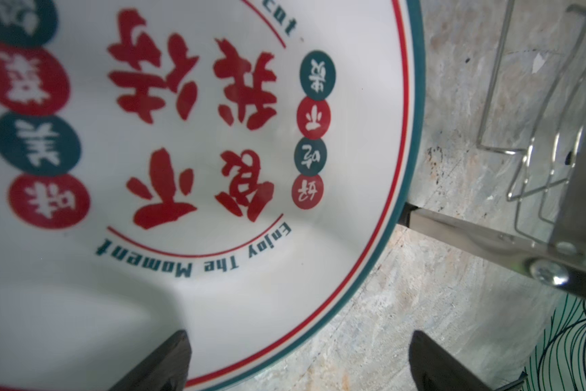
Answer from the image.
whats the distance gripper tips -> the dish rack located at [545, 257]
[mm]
105 millimeters
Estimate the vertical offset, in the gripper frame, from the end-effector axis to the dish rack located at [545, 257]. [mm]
up by 30 millimeters
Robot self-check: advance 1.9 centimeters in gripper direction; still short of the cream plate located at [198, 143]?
yes
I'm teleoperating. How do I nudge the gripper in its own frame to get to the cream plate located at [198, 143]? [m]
left by 0.038 meters, up by 0.069 meters, forward by 0.030 meters
